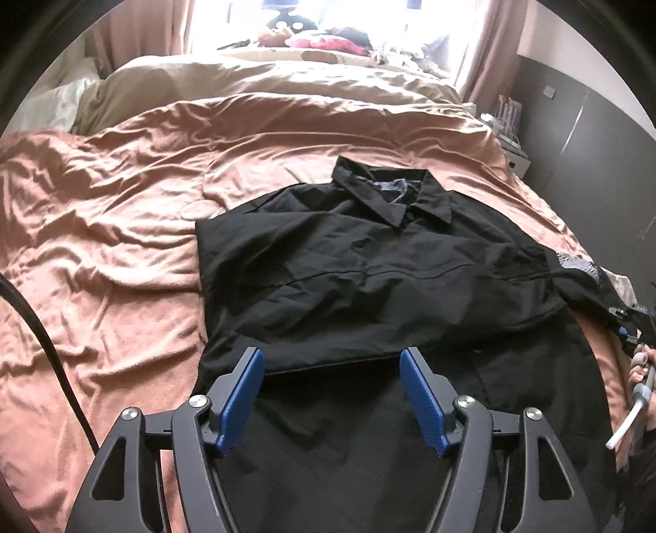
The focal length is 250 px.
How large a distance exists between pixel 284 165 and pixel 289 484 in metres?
0.422

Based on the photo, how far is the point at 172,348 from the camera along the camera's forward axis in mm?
177

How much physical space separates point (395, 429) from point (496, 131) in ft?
4.958

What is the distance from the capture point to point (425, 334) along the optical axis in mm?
190

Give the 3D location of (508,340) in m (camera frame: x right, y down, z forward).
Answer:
(0.184, 0.058, 0.208)

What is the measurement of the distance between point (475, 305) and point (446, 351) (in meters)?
0.057

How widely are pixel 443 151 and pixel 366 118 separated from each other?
0.664 ft

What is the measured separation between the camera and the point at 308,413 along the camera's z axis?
0.159 m

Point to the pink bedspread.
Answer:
(115,213)

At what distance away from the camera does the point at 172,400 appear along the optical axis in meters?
0.152

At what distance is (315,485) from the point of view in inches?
4.90

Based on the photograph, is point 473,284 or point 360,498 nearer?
point 360,498

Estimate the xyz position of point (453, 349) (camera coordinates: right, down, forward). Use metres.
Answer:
(0.106, 0.056, 0.194)

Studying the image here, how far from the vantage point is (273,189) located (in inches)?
13.13

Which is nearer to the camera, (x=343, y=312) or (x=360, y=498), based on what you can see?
(x=360, y=498)

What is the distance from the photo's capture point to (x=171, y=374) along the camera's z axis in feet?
0.541

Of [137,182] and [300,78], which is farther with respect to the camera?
[300,78]

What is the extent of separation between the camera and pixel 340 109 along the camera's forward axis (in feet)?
1.518
